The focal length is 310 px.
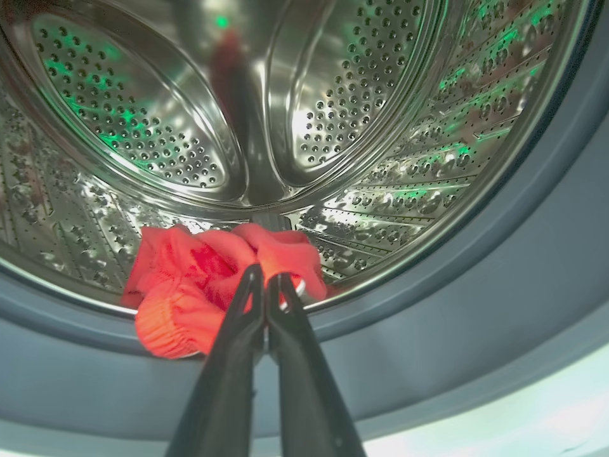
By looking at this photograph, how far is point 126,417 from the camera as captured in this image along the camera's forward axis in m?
0.160

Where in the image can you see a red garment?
[176,304]

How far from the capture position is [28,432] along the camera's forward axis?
0.132 m

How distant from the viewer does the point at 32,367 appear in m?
0.154

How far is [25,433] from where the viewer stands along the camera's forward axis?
131 mm

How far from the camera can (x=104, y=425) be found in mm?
154

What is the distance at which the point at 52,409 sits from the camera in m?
0.146

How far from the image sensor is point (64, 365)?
16.7 cm

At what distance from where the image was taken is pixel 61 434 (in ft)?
0.459
